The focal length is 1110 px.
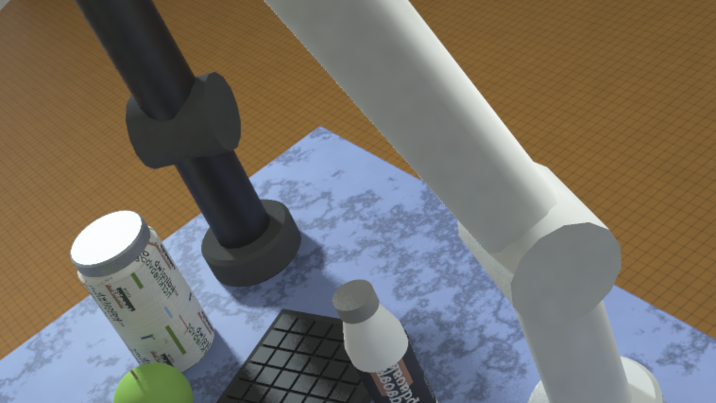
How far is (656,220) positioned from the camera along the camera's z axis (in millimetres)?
2275

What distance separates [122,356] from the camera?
102.7 cm

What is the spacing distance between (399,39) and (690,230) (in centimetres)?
180.4

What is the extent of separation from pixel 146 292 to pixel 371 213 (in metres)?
0.243

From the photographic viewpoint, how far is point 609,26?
113.24 inches

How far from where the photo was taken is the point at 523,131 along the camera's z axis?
2663mm

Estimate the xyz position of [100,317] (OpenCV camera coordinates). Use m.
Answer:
(-0.253, 0.114, 1.085)

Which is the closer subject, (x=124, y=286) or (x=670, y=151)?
(x=124, y=286)

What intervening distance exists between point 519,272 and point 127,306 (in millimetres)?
414

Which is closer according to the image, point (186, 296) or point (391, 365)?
point (391, 365)

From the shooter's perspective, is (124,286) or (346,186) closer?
(124,286)

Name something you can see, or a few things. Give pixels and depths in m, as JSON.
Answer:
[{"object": "jar", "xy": [142, 291], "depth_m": 0.918}, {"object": "bottle", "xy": [386, 364], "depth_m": 0.776}]

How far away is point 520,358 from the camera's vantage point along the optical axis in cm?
85.4

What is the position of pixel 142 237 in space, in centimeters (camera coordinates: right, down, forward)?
(-17.8, 3.0, 91.2)

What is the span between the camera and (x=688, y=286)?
211.1cm

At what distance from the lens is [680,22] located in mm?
2781

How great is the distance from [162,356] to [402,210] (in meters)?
0.261

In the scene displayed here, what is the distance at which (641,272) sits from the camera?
2.179 m
